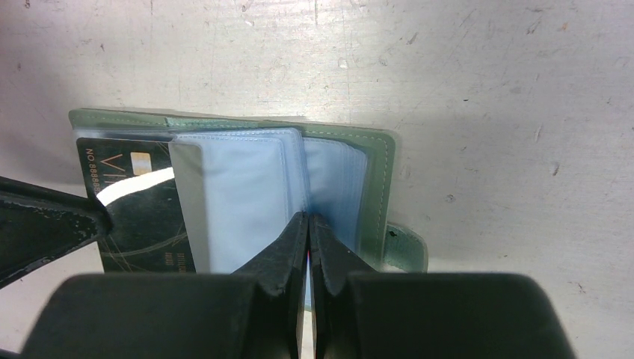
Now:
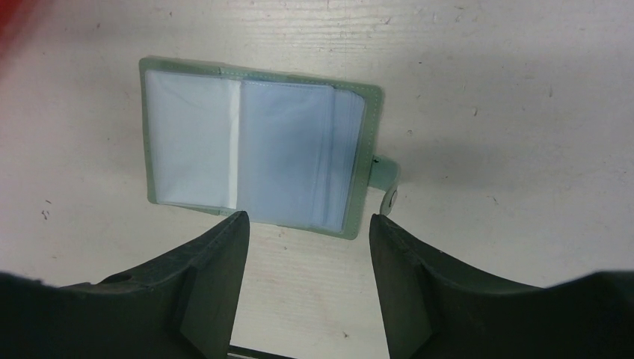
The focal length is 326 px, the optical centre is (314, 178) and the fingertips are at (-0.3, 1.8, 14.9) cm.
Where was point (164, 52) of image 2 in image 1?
[100, 99]
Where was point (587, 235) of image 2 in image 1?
out of view
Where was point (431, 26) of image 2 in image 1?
[485, 43]
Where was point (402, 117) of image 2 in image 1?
[437, 176]
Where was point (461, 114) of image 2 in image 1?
[532, 173]
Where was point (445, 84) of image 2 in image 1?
[506, 130]
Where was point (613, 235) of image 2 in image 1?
out of view
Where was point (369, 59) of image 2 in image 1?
[385, 97]
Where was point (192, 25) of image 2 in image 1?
[132, 60]
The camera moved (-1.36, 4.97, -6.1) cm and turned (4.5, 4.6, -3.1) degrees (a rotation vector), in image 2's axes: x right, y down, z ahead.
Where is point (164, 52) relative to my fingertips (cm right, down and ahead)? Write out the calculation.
In image 1: (100, 99)
Lens distortion: small
Without the rotation = (100, 99) rotated by (-4.5, -4.6, 3.1) degrees = (69, 109)
Shift in x = 69 - 164 = -95 px
Pixels from centre = 69 - 314 = -245 px
Depth = (focal length * move right - pixels from centre * move ahead) / shift = (326 * (-1.36) - (-245) * (-6.1)) / (-95) = (-443.36 - 1494.5) / (-95) = -1937.86 / (-95) = 20.4 cm
Right of the camera ~ -9.5 cm
Down from the camera ~ -8.0 cm
Offset = (right, down, depth) - fingertips = (-9.5, -8.0, 20.4) - (-0.3, 1.8, 14.9) = (-9.2, -9.8, 5.5) cm
Would the fingertips close on that exact spot? no
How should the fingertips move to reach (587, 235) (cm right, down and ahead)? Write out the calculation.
In image 1: out of view, so can't triangulate
Depth ~ 19.9 cm
Right of the camera ~ 16.9 cm
Down from the camera ~ 3.5 cm
Offset = (right, down, depth) - fingertips = (16.9, 3.5, 19.9) - (-0.3, 1.8, 14.9) = (17.2, 1.7, 5.0) cm
Would the fingertips close on that exact spot? no
